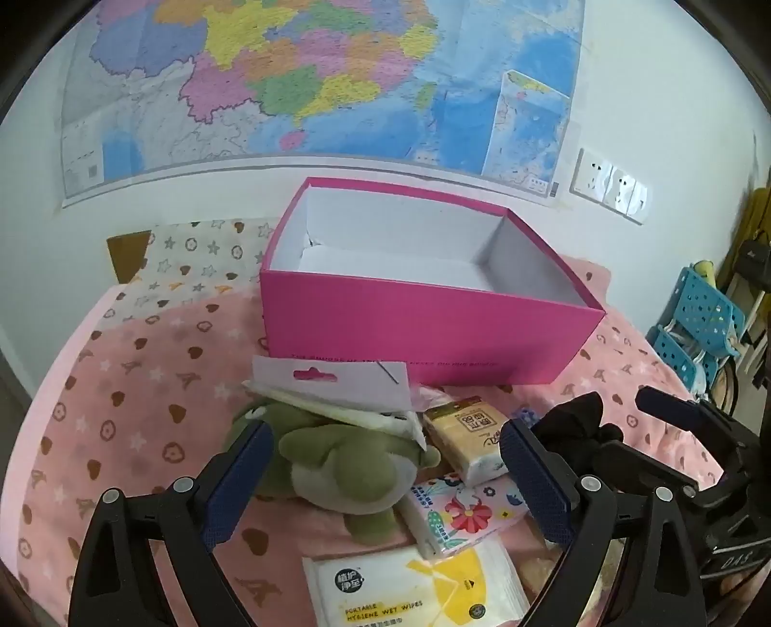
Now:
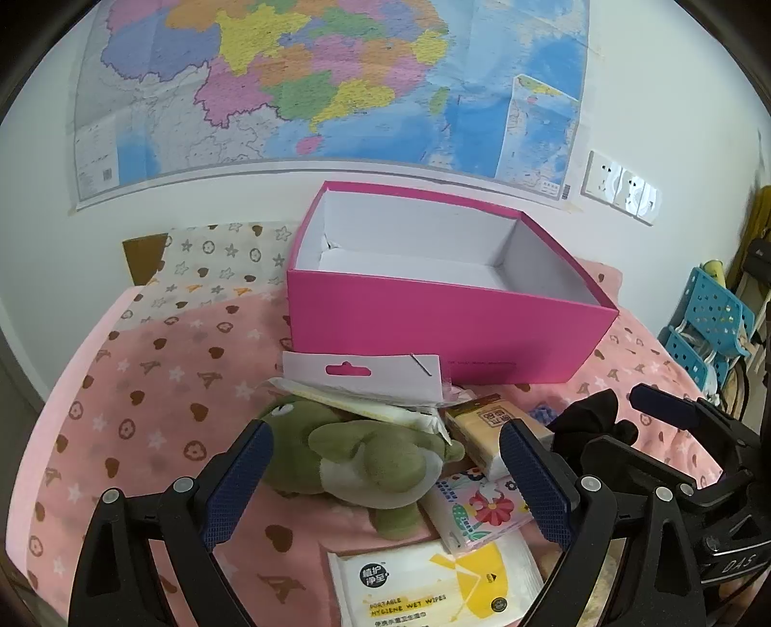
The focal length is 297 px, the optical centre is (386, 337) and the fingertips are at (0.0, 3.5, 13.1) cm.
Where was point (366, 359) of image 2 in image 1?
[333, 365]
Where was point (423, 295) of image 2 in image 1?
[399, 296]
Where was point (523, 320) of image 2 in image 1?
[504, 321]
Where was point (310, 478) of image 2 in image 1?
[283, 483]
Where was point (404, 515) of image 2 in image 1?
[378, 520]
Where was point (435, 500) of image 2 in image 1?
[410, 506]
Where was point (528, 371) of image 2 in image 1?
[512, 372]
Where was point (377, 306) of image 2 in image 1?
[352, 307]
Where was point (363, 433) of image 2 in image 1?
[333, 439]
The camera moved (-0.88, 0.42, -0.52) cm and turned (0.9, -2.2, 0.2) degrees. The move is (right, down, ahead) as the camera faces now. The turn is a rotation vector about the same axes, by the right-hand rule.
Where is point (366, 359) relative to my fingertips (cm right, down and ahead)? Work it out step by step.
In image 1: (333, 365)
Lens distortion: small
With the camera's turn undone = (333, 365) rotated by (-0.9, 2.2, -0.2) degrees = (345, 370)
Shift in x = 345 − 366 = -21 px
Pixels from centre = 345 − 386 = -41 px
Depth = (focal length × move right − pixels from centre × move ahead) / shift = (297 × (-0.88) − (-41) × (-0.52)) / (-21) = (-261.36 − 21.32) / (-21) = -282.68 / (-21) = 13.5 cm
Right of the camera = (x − centre x) × depth / focal length = (366 − 386) × 13.5 / 297 = -0.9 cm
Down from the camera = (y − centre y) × depth / focal length = (359 − 337) × 13.5 / 297 = 1.0 cm
Offset = (right, down, depth) − fingertips = (-0.9, 1.0, 13.5) − (0.0, 3.5, 13.1) = (-0.9, -2.5, 0.4) cm
Between the fingers? no
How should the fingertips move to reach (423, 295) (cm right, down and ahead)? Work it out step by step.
In image 1: (399, 296)
Lens distortion: small
With the camera's turn undone = (399, 296) rotated by (-0.9, 2.2, -0.2) degrees = (410, 301)
Shift in x = 410 − 423 = -13 px
Pixels from centre = 410 − 386 = 24 px
Depth = (focal length × move right − pixels from centre × move ahead) / shift = (297 × (-0.88) − 24 × (-0.52)) / (-13) = (-261.36 − (-12.48)) / (-13) = -248.88 / (-13) = 19.1 cm
Right of the camera = (x − centre x) × depth / focal length = (423 − 386) × 19.1 / 297 = 2.4 cm
Down from the camera = (y − centre y) × depth / focal length = (295 − 337) × 19.1 / 297 = -2.7 cm
Offset = (right, down, depth) − fingertips = (2.4, -2.7, 19.1) − (0.0, 3.5, 13.1) = (2.4, -6.2, 6.0) cm
Between the fingers? no
